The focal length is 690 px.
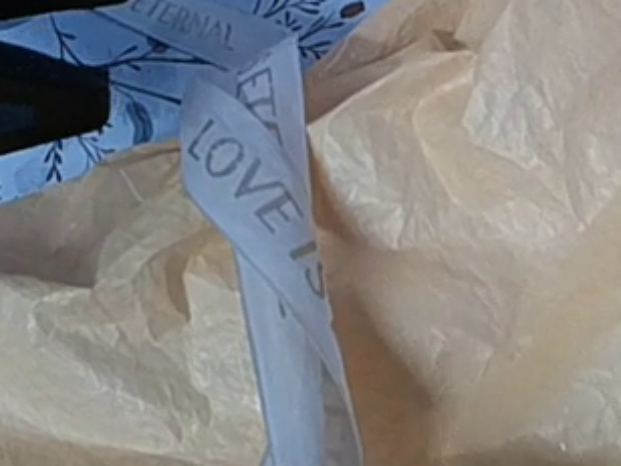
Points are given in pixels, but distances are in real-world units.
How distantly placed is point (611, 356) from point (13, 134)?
0.126m

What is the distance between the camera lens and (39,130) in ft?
0.442

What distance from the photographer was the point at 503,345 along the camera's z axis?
0.133 meters

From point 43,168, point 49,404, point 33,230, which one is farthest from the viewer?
point 43,168

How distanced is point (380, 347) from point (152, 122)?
5.96 inches

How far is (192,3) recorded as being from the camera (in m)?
0.260

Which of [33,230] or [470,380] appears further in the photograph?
[33,230]

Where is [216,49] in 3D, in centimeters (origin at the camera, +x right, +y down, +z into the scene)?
(-3.5, -6.9, 25.2)

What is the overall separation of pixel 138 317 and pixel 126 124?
12.7 centimetres

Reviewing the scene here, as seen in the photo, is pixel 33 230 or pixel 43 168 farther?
pixel 43 168

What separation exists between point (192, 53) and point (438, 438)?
0.595ft

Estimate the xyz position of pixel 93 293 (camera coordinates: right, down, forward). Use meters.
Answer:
(-0.048, 0.014, 0.149)

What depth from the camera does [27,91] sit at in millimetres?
124

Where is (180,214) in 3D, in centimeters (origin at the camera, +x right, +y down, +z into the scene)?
(-2.9, -0.4, 15.3)

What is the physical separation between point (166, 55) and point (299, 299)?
6.68 inches

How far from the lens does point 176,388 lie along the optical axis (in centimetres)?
15.1

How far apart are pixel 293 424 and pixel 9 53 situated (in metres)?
0.086

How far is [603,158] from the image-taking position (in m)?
0.129

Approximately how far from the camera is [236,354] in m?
0.149

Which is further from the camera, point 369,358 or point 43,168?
point 43,168

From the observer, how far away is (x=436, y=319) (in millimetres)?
139

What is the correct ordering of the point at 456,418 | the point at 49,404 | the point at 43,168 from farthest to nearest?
the point at 43,168 → the point at 49,404 → the point at 456,418

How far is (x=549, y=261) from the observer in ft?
0.442
